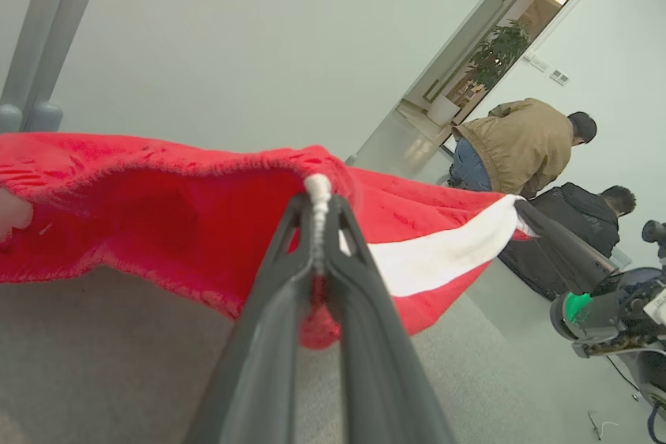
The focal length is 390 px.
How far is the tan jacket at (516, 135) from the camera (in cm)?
195.4
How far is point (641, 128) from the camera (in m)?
2.473
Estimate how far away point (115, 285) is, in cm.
24.4
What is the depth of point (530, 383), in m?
0.538
